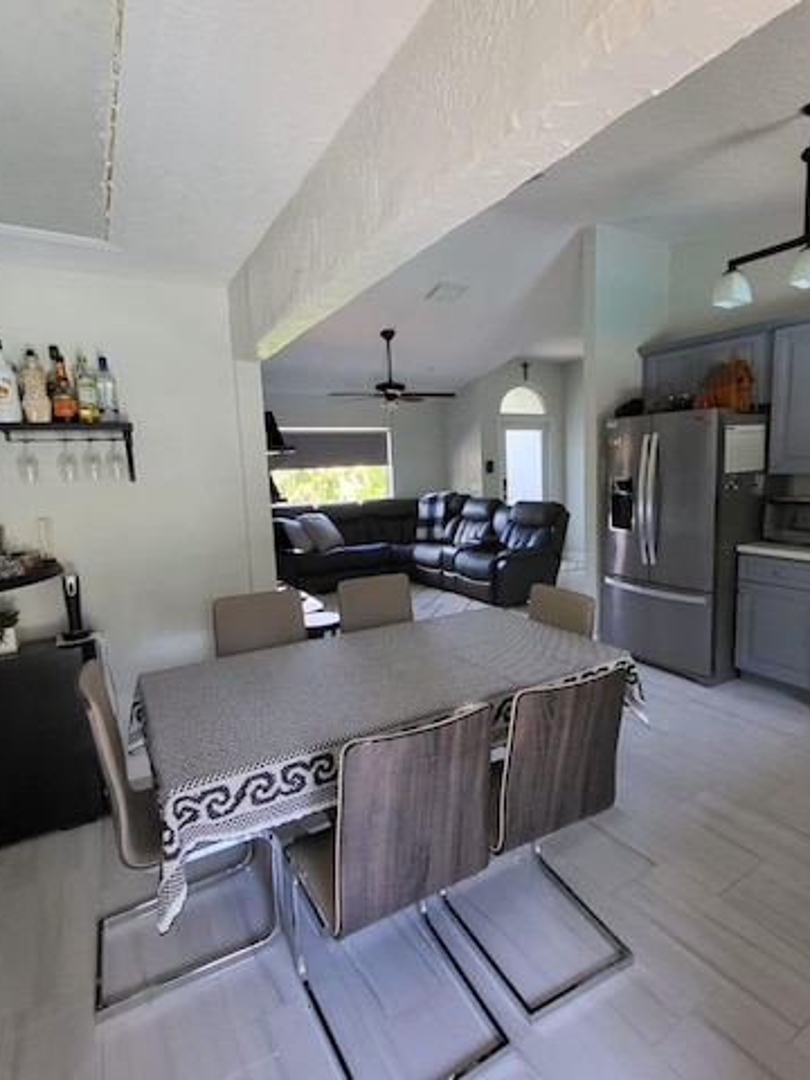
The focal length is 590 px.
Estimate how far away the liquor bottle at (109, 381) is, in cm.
249.2
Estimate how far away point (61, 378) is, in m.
2.367
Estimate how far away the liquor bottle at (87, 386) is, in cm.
246.1
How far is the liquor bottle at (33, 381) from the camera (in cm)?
231.6
